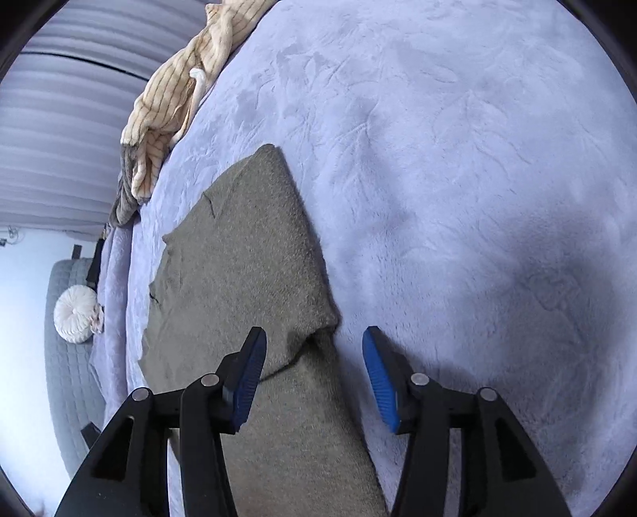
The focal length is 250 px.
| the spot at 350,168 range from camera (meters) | 0.13 |
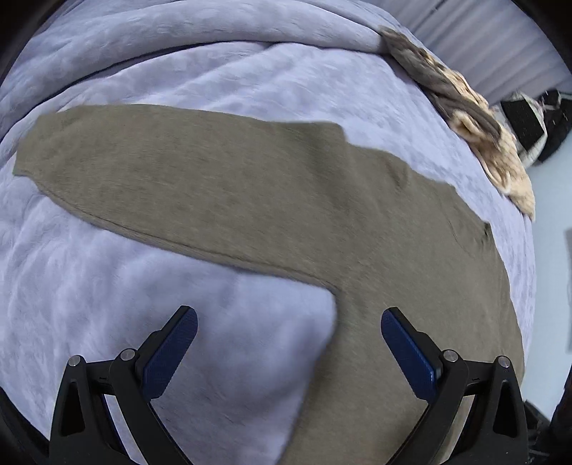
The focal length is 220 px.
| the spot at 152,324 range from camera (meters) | 0.13 |
